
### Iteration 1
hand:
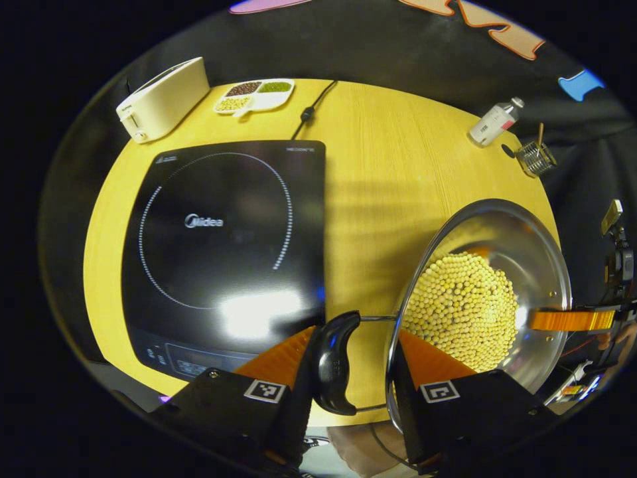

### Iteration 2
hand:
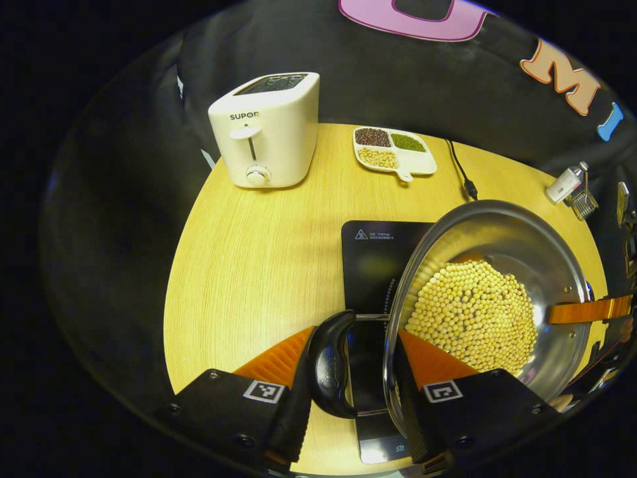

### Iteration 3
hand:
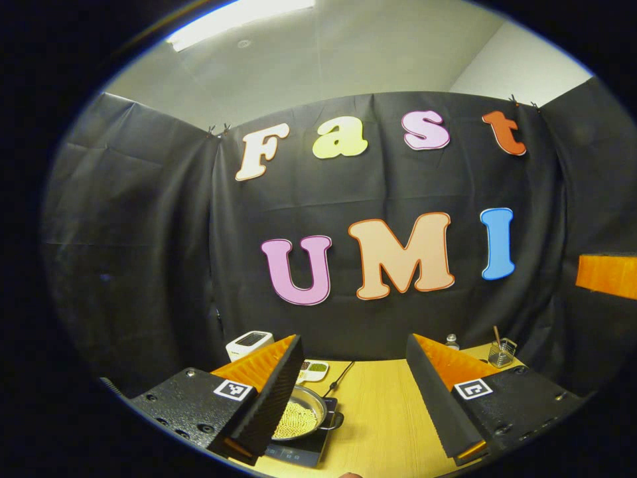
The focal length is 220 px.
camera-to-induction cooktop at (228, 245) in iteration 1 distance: 211 millimetres
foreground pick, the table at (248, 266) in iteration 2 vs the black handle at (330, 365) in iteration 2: The black handle
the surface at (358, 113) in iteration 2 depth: 391 millimetres
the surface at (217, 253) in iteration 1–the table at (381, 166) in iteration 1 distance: 274 millimetres
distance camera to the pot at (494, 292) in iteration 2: 160 millimetres
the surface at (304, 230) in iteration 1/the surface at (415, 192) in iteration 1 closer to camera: The surface at (304, 230) in iteration 1
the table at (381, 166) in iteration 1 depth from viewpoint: 310 millimetres
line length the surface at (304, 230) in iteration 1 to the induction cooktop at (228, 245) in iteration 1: 84 millimetres
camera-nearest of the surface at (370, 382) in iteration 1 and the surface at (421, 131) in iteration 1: The surface at (370, 382) in iteration 1
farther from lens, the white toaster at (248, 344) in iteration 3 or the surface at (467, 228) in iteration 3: The white toaster at (248, 344) in iteration 3
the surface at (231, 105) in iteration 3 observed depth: 1001 millimetres
